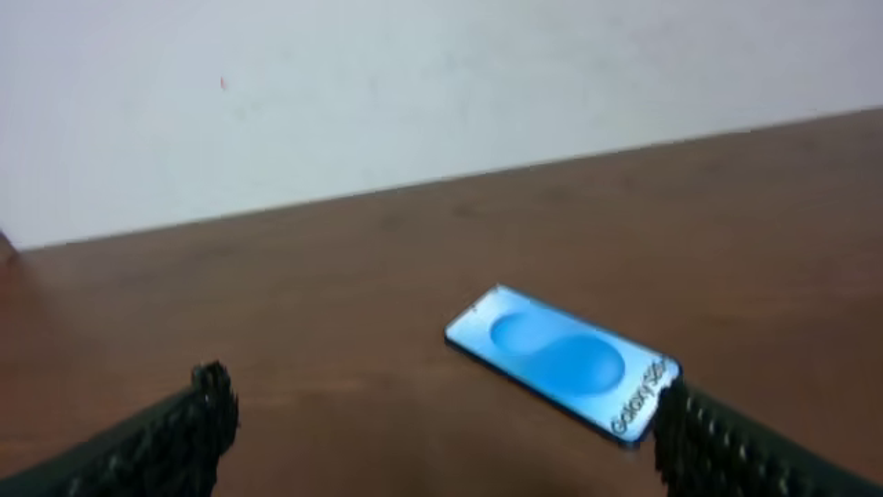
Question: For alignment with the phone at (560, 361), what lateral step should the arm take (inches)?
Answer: Right by 3.1 inches

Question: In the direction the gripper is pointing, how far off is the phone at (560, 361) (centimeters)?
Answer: Approx. 17.2 centimeters

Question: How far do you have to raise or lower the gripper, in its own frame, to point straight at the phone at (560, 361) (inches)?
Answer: Down by 5.2 inches

